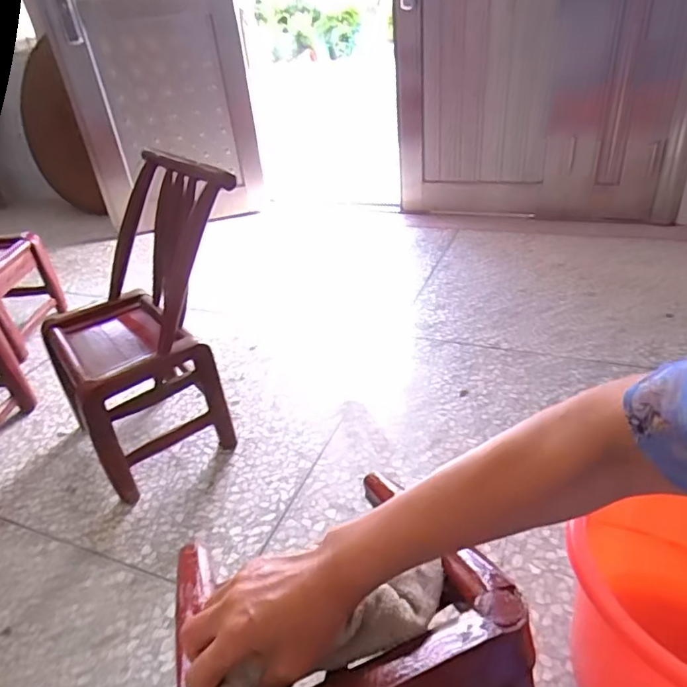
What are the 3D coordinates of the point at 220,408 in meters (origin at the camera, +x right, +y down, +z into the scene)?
(-0.289, 0.153, 1.208)

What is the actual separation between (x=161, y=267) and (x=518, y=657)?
1.144 m

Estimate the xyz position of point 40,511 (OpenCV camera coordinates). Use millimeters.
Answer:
(-683, 379, 1163)

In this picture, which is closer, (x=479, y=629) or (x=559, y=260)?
(x=479, y=629)

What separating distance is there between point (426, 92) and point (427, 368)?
1.716m

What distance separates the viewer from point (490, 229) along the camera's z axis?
95.77 inches

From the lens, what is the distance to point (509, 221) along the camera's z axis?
2534 millimetres

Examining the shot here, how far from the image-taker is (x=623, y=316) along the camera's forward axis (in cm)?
164.9

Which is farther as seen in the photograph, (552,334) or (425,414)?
(552,334)

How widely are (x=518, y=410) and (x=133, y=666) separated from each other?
98.2 centimetres

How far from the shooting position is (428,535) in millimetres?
348

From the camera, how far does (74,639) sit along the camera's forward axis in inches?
35.24

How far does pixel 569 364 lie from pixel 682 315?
0.475m

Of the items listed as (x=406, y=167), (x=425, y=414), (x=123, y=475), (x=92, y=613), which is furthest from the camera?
(x=406, y=167)

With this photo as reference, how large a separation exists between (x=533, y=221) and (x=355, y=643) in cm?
245.9

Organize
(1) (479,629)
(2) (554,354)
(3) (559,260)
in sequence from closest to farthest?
(1) (479,629) < (2) (554,354) < (3) (559,260)

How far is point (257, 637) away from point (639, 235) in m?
2.371

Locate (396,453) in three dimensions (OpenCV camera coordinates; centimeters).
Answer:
(12.4, 25.7, 120.2)

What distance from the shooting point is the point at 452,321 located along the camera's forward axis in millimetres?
1717

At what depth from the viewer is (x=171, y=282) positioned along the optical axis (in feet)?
4.100

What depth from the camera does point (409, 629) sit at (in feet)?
1.258

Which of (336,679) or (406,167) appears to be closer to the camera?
(336,679)

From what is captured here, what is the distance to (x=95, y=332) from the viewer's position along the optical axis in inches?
48.77
